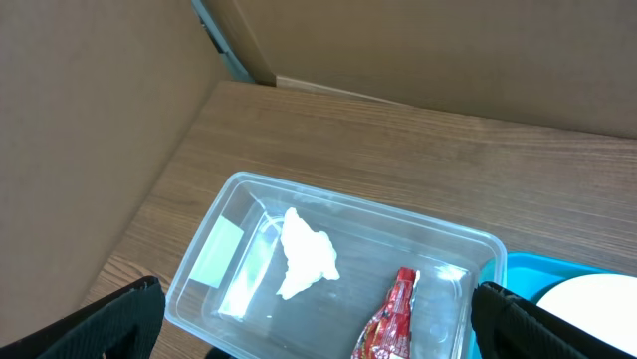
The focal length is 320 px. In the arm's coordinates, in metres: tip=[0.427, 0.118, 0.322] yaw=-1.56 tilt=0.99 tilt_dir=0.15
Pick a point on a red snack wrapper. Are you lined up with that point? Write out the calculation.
Red snack wrapper: at (383, 343)
Spot straight below the gripper: (374, 345)
Offset right in the image ~ 0.009 m
Offset up in the image ~ 0.002 m
Image right, in the arm's axes = (cos(yaw), sin(yaw)) = (cos(-1.56), sin(-1.56)) = (0.011, -1.000)
Image up, in the arm's axes = (-sin(yaw), cos(yaw)) = (1.000, 0.011)
Move = offset right * image right + offset up * image up = 0.009 * (0.011, -1.000) + 0.002 * (1.000, 0.011) = (0.002, -0.009) m
Goal = tip + move = (0.427, 0.118) + (0.002, -0.009) = (0.429, 0.109) m
Length of the move = sqrt(0.002**2 + (-0.009)**2) = 0.009 m
Lined up (within 0.02 m)? 0.009 < 0.02, so yes
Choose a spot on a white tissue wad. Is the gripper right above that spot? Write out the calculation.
White tissue wad: at (309, 249)
Spot straight below the gripper: (374, 345)
Offset right in the image ~ -0.071 m
Offset up in the image ~ 0.104 m
Image right, in the arm's axes = (cos(yaw), sin(yaw)) = (cos(-1.56), sin(-1.56)) = (0.011, -1.000)
Image up, in the arm's axes = (-sin(yaw), cos(yaw)) = (1.000, 0.011)
Move = offset right * image right + offset up * image up = -0.071 * (0.011, -1.000) + 0.104 * (1.000, 0.011) = (0.103, 0.072) m
Goal = tip + move = (0.427, 0.118) + (0.103, 0.072) = (0.530, 0.190) m
Length of the move = sqrt(0.103**2 + 0.072**2) = 0.126 m
Lined up (within 0.02 m)? 0.126 >= 0.02, so no
